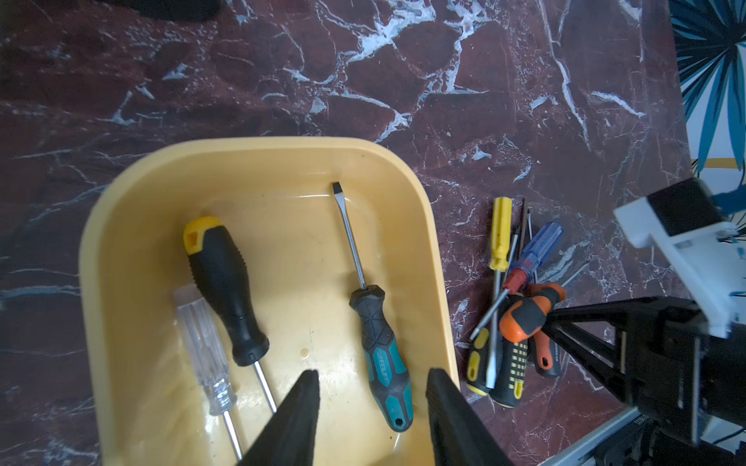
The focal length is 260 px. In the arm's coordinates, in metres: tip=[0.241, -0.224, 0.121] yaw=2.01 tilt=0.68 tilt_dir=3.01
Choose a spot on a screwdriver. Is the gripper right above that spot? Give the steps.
Screwdriver: pixel (389, 381)
Where the gripper would land: (315, 318)
Gap right in the image ≈ 0.046 m
Gap up in the image ≈ -0.038 m
Image right, in the arm's axes = (cos(yaw), sin(yaw)) = (cos(2.01), sin(2.01)) = (-0.425, 0.905)
Image up, in the arm's axes = (-sin(yaw), cos(yaw)) = (-0.905, -0.425)
Move = gap right × image right + gap up × image up = 0.046 × (-0.425, 0.905) + (-0.038) × (-0.905, -0.425) = (0.015, 0.058) m
New position = tip + move = (0.241, -0.224) + (0.015, 0.058) = (0.256, -0.166) m
Distance to move = √(0.015² + 0.058²) = 0.060 m
Lined up (within 0.02 m)? 0.060 ≥ 0.02, so no
